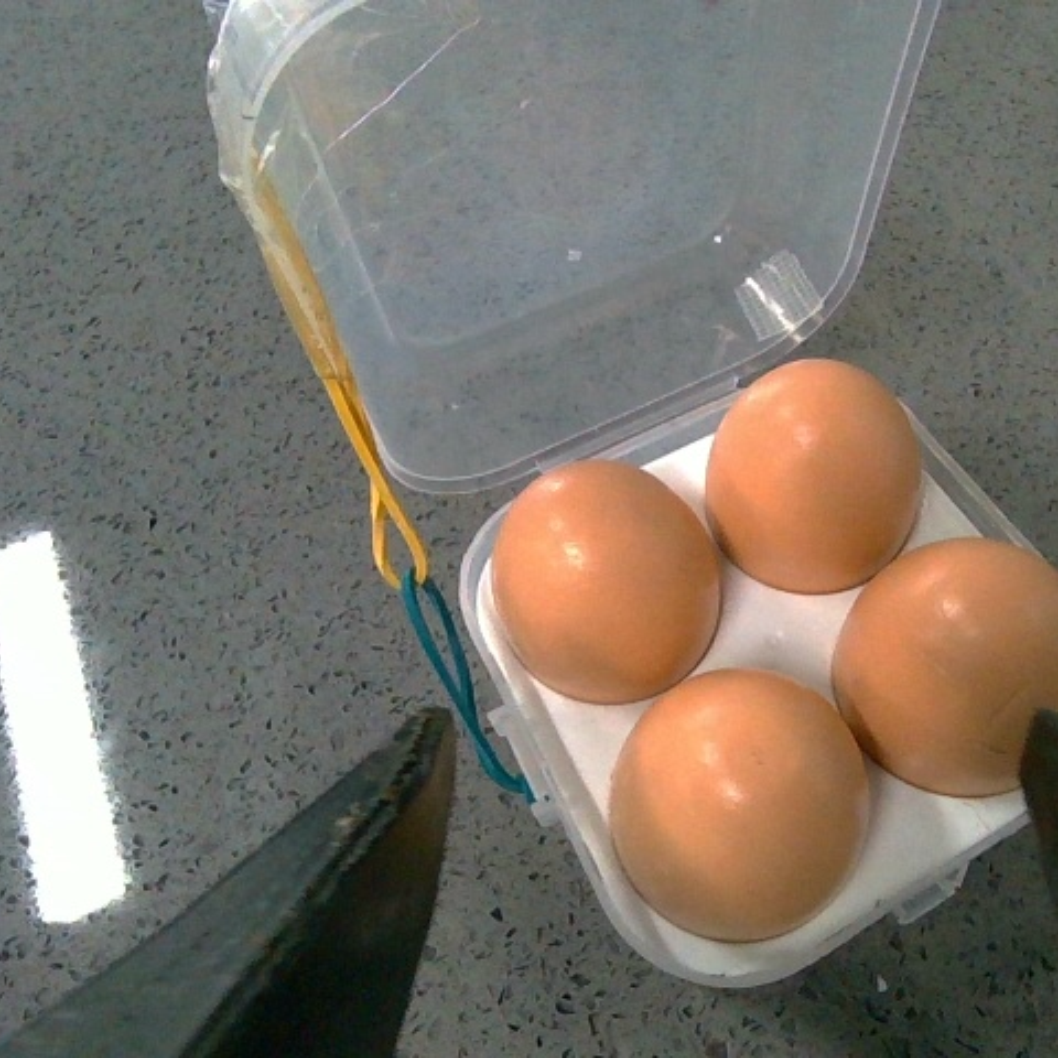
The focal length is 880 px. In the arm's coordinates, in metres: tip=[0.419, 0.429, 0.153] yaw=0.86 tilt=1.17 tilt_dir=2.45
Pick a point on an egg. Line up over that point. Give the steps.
Egg: pixel (739, 805)
Where the gripper would land: (717, 832)
Error right in the image ≈ 0.003 m
Error up in the image ≈ 0.003 m
Image right, in the arm's axes = (cos(yaw), sin(yaw)) = (cos(0.86), sin(0.86)) = (0.652, 0.758)
Image up, in the arm's axes = (-sin(yaw), cos(yaw)) = (-0.758, 0.652)
Move = error right × image right + error up × image up = 0.003 × (0.652, 0.758) + 0.003 × (-0.758, 0.652) = (0.000, 0.004) m
New position = tip + move = (0.419, 0.429) + (0.000, 0.004) = (0.419, 0.433) m
Distance to move = √(0.000² + 0.004²) = 0.004 m
Lined up to begin with (within 0.02 m)? 0.004 < 0.02, so yes
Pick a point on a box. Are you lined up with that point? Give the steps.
Box: pixel (918, 871)
Where the gripper would land: (717, 832)
Error right in the image ≈ 0.033 m
Error up in the image ≈ 0.000 m
Image right, in the arm's axes = (cos(yaw), sin(yaw)) = (cos(0.86), sin(0.86)) = (0.652, 0.758)
Image up, in the arm's axes = (-sin(yaw), cos(yaw)) = (-0.758, 0.652)
Move = error right × image right + error up × image up = 0.033 × (0.652, 0.758) + 0.000 × (-0.758, 0.652) = (0.022, 0.025) m
New position = tip + move = (0.419, 0.429) + (0.022, 0.025) = (0.441, 0.454) m
Distance to move = √(0.022² + 0.025²) = 0.033 m
Lined up (within 0.02 m)? 0.033 ≥ 0.02, so no
